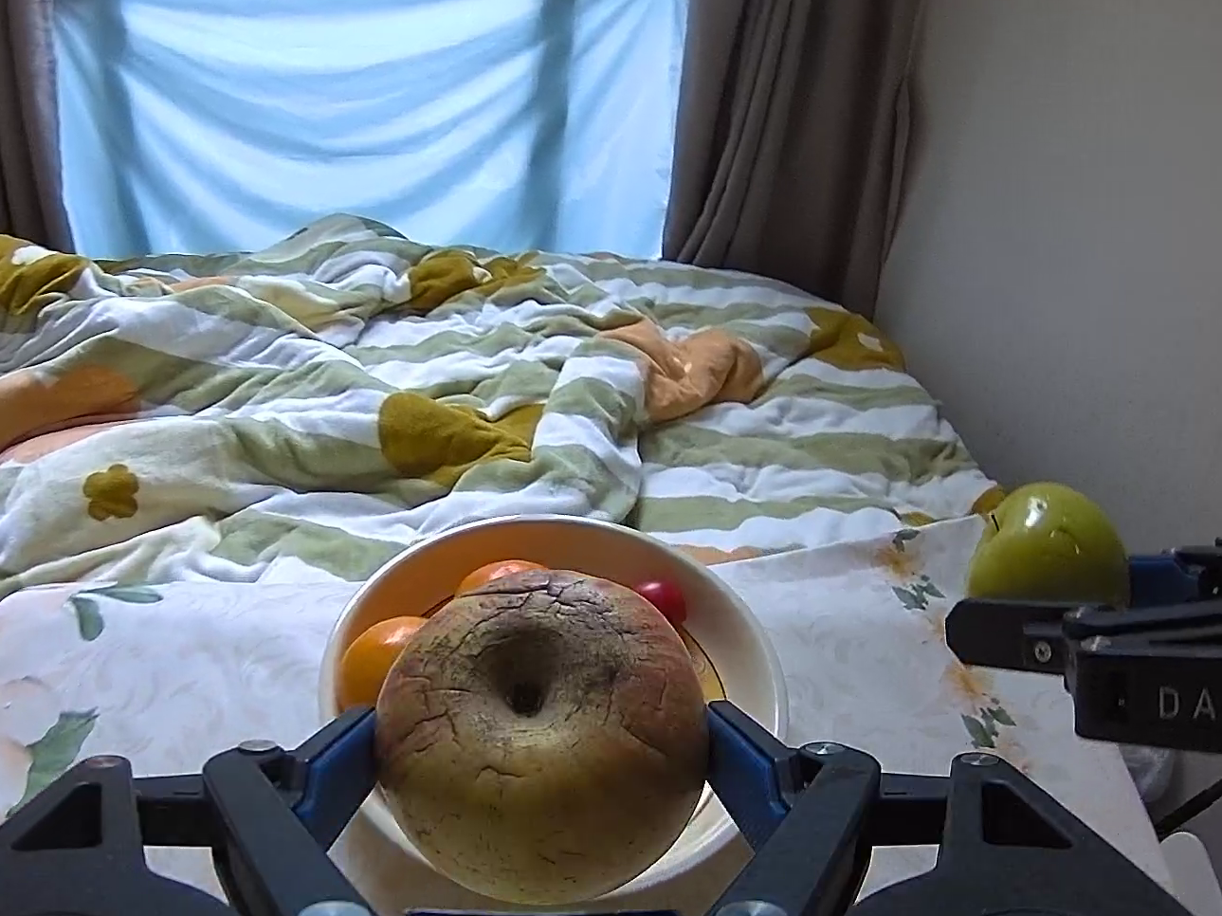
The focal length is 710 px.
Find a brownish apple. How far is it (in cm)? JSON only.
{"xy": [539, 742], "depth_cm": 11.3}
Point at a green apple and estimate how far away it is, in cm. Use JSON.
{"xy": [1050, 545], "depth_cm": 15.0}
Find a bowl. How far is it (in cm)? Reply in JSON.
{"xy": [734, 656], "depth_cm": 31.7}
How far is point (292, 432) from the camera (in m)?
0.695
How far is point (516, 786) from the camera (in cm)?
11.0
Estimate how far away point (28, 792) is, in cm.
24.9
